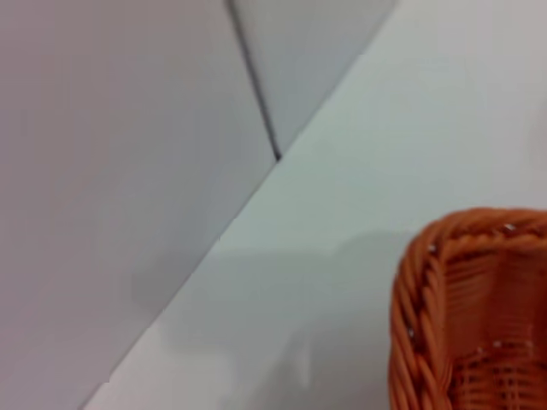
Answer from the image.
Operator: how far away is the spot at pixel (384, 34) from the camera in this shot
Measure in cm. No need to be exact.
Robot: approximately 34 cm
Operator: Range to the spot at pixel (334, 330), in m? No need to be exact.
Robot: approximately 0.27 m
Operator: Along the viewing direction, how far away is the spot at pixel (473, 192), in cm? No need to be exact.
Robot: approximately 28 cm
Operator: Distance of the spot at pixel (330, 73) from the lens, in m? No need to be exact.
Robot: approximately 0.33 m
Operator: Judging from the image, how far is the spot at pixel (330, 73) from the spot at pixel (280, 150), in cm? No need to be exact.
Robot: approximately 6 cm
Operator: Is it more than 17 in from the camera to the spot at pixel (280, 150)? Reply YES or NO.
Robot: NO
